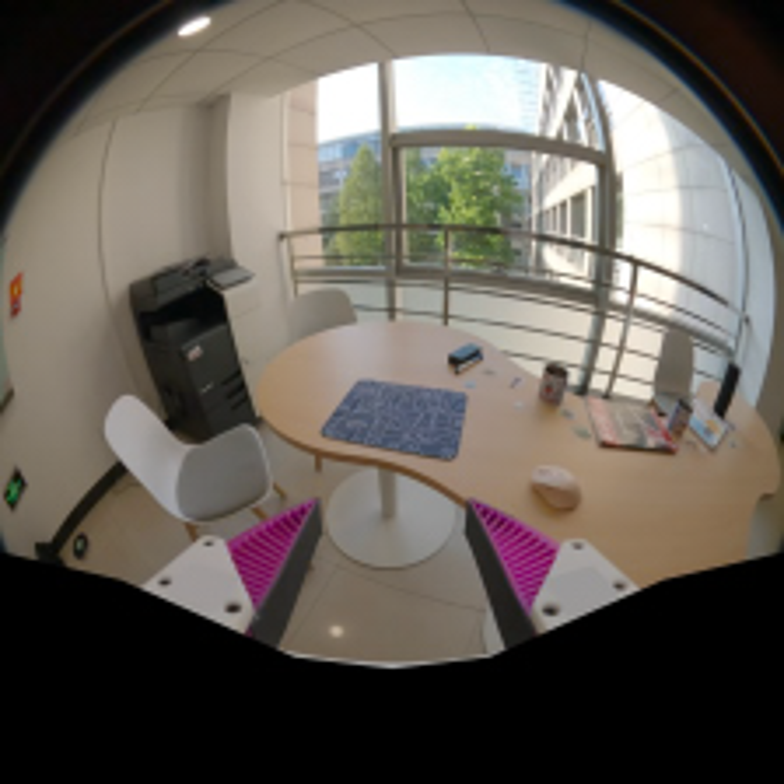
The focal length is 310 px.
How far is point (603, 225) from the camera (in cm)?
138.8
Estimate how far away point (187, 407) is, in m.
1.52
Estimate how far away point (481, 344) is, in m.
1.06
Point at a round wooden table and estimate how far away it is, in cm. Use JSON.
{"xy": [306, 393], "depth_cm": 81.7}
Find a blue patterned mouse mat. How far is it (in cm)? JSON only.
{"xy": [393, 418], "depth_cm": 71.2}
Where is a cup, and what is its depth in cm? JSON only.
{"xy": [551, 383], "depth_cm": 71.1}
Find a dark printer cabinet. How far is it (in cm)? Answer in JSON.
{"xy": [187, 344], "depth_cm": 126.1}
